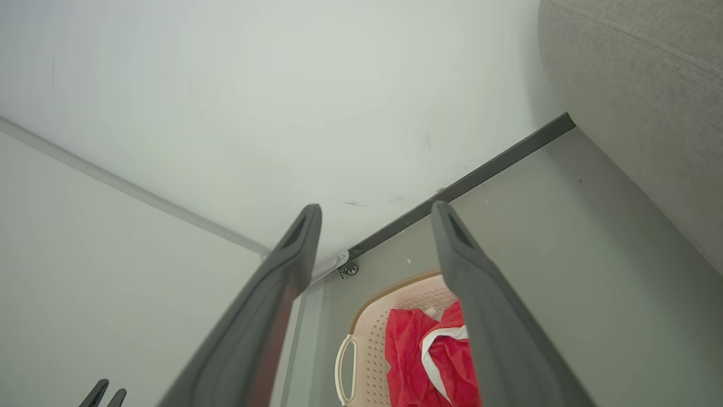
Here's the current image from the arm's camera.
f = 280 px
Query: What depth does the camera see point <143, 148> at? In meters, please. Return JSON.
Result: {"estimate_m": 0.644}
Query: Find the real distance, not the image one, between point <421, 198> and point <659, 59>. In meters, please. Return JSON.
Result: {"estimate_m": 0.562}
Query: How far would I have to move to get from point <143, 148> to point <547, 161> in a straight line? In meters, please. Return JSON.
Result: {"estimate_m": 0.919}
Query: What's the z-distance of point <418, 354> from the camera? In meters, please. Return JSON.
Result: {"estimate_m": 0.455}
Query: Can you tell if point <547, 161> is closer to the camera than point <421, 198>? Return JSON.
Result: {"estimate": true}
Query: Compared to point <659, 59>, how much farther from the lens is point <385, 225>? In meters, please. Return JSON.
Result: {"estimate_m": 0.632}
Query: depth of point <162, 146>
In meters, please. Return JSON.
Result: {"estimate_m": 0.640}
Query: Kindly provide the distance between point <385, 225> and point <162, 146>. In meters, please. Return JSON.
Result: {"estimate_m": 0.605}
